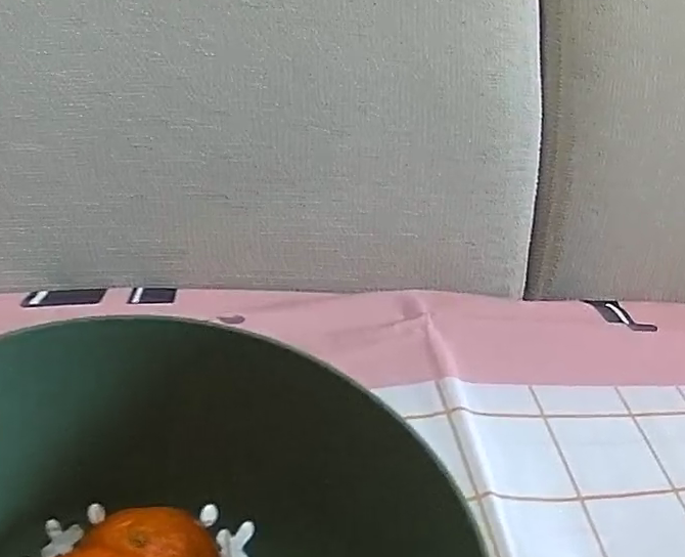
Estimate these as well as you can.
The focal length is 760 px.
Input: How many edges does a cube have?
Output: A cube has twelve edges.
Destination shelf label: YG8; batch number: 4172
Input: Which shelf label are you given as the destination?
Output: The destination shelf label is YG8.
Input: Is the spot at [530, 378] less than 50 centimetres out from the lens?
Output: yes
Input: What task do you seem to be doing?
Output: Moving a round fruit into or out of a container
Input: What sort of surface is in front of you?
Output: It is covered by a pink and white cloth with a grid pattern, with pale grey upholstered cushions behind it.
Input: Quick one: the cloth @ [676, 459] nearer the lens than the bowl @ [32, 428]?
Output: no
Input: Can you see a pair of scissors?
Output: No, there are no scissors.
